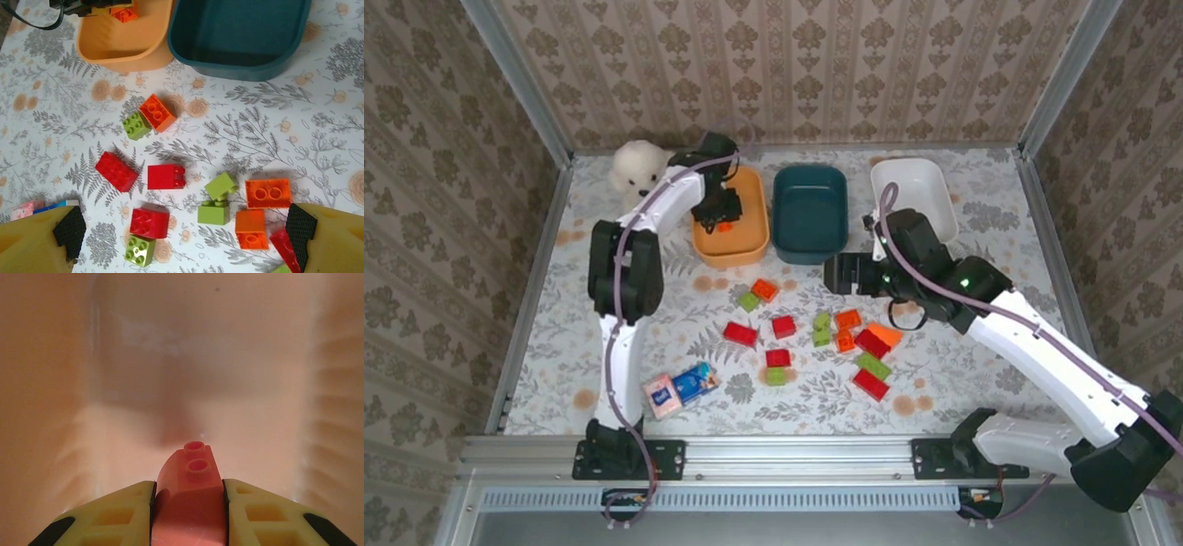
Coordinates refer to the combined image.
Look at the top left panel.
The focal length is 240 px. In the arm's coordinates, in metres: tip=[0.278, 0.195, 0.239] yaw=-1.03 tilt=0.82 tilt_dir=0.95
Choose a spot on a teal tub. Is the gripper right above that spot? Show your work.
Teal tub: at (231, 70)
Going straight down, the gripper lands at: (254, 202)
Offset right in the image ≈ -0.006 m
Offset up in the image ≈ 0.142 m
Image right, in the arm's axes = (cos(yaw), sin(yaw)) = (cos(-1.03), sin(-1.03)) = (0.515, -0.857)
Image up, in the arm's axes = (-sin(yaw), cos(yaw)) = (0.857, 0.515)
Move = offset right × image right + offset up × image up = -0.006 × (0.515, -0.857) + 0.142 × (0.857, 0.515) = (0.119, 0.078) m
Goal = tip + move = (0.278, 0.195) + (0.119, 0.078) = (0.397, 0.273) m
Length of the move = √(0.119² + 0.078²) = 0.142 m
Lined up (within 0.02 m)? 0.142 ≥ 0.02, so no
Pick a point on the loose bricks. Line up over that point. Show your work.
Loose bricks: at (166, 176)
Going straight down, the gripper lands at: (254, 202)
Offset right in the image ≈ -0.105 m
Offset up in the image ≈ 0.033 m
Image right, in the arm's axes = (cos(yaw), sin(yaw)) = (cos(-1.03), sin(-1.03)) = (0.515, -0.857)
Image up, in the arm's axes = (-sin(yaw), cos(yaw)) = (0.857, 0.515)
Move = offset right × image right + offset up × image up = -0.105 × (0.515, -0.857) + 0.033 × (0.857, 0.515) = (-0.026, 0.107) m
Goal = tip + move = (0.278, 0.195) + (-0.026, 0.107) = (0.252, 0.302) m
Length of the move = √((-0.026)² + 0.107²) = 0.110 m
Lined up before the move (within 0.02 m)? 0.110 ≥ 0.02, so no
